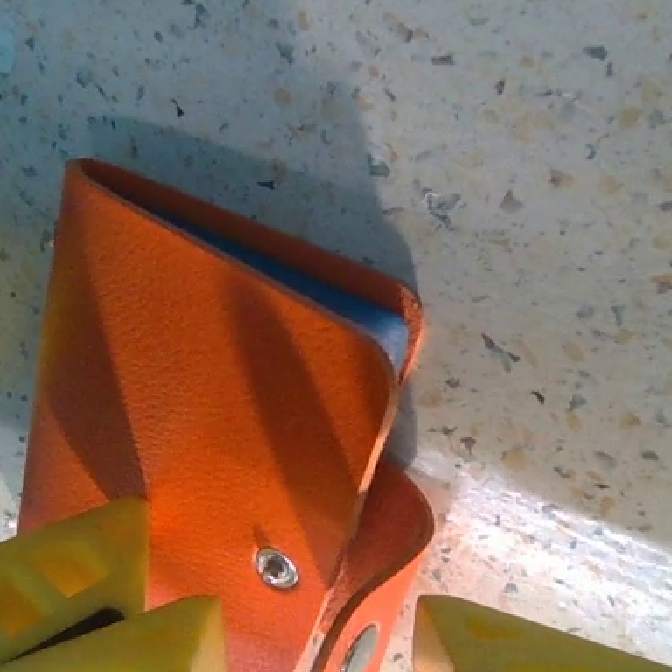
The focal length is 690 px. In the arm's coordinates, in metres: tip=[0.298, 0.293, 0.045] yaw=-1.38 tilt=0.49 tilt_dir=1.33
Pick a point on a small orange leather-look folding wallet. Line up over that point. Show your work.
Small orange leather-look folding wallet: at (226, 361)
Spot straight below the gripper: (357, 580)
Error right in the picture ~ -0.023 m
Error up in the picture ~ 0.032 m
Picture right, in the arm's axes = (cos(yaw), sin(yaw)) = (cos(-1.38), sin(-1.38)) = (0.190, -0.982)
Picture up, in the arm's axes = (-sin(yaw), cos(yaw)) = (0.982, 0.190)
Move = error right * picture right + error up * picture up = -0.023 * (0.190, -0.982) + 0.032 * (0.982, 0.190) = (0.027, 0.029) m
Target = tip + move = (0.298, 0.293) + (0.027, 0.029) = (0.325, 0.322) m
Distance to move = sqrt(0.027**2 + 0.029**2) = 0.040 m
Lined up before moving (within 0.02 m)? 0.040 >= 0.02, so no
